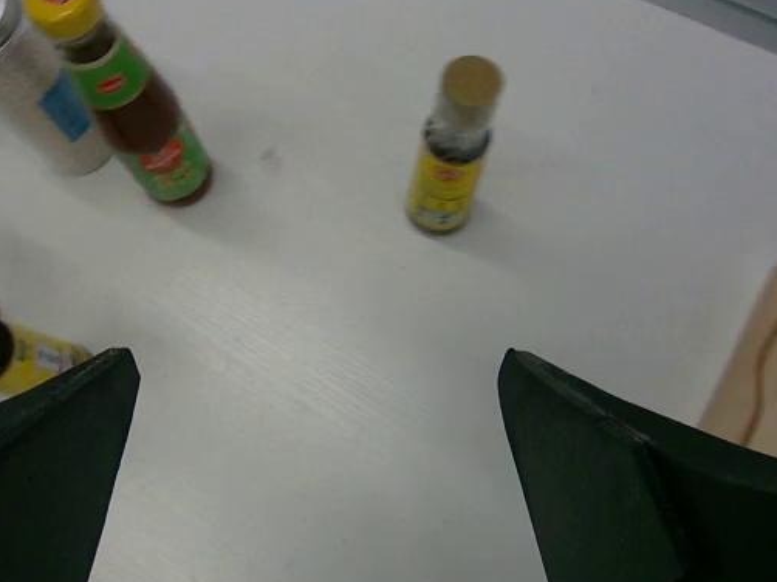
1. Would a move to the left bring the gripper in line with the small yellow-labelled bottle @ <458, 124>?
no
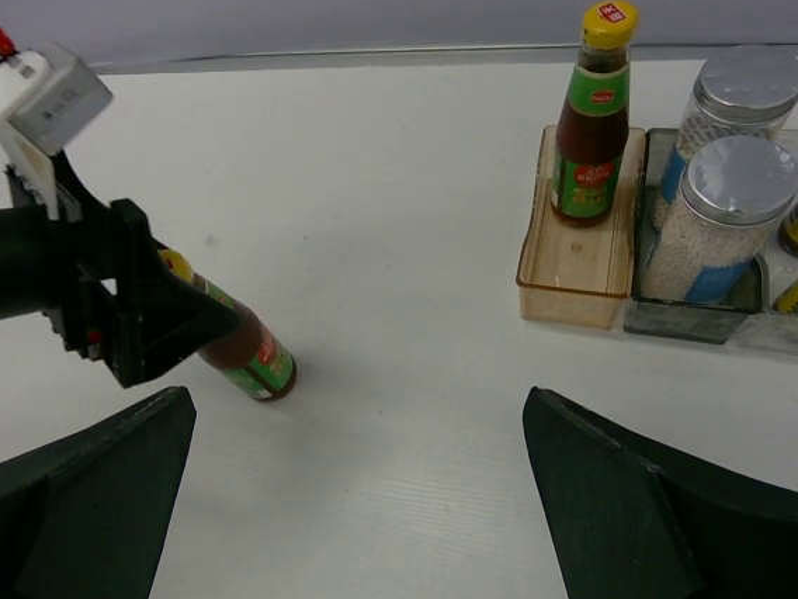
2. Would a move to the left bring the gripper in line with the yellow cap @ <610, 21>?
no
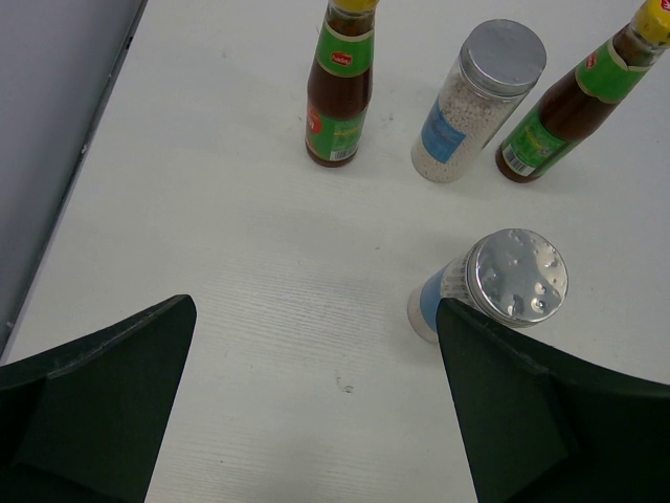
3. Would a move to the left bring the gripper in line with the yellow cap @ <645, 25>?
no
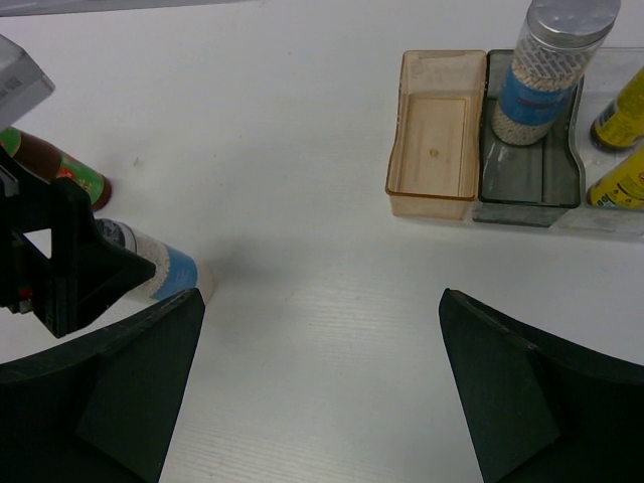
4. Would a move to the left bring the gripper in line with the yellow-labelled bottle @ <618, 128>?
no
